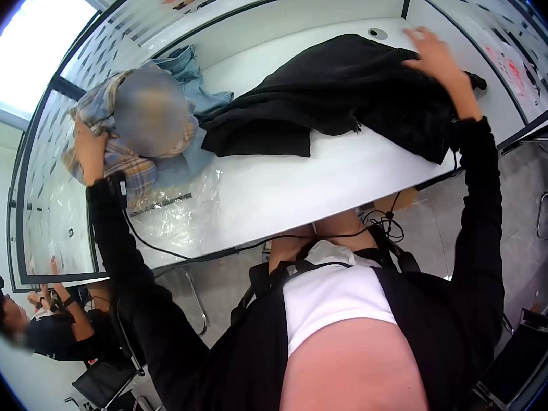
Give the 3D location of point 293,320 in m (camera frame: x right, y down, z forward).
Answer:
(0.021, 0.128, 0.208)

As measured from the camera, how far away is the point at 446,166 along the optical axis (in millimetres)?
316

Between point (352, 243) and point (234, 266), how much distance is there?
922mm

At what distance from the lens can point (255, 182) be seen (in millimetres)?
407

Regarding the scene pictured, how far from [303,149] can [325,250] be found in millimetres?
242

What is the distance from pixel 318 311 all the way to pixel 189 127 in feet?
1.154

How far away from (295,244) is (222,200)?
0.258 m

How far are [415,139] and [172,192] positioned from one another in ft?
1.722

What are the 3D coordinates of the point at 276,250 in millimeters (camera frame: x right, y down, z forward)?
(8, 128, 599)

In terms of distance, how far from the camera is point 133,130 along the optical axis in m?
0.318

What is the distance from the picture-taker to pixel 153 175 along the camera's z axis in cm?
39.3

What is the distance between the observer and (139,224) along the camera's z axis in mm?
449

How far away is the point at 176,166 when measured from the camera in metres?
0.410

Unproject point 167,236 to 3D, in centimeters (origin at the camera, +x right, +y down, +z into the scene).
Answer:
(-24.6, 7.1, 44.0)

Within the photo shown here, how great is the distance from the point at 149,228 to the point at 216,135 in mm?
288

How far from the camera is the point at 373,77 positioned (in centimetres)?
30.7

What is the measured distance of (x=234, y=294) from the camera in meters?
1.061

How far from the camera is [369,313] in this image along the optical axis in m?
0.181
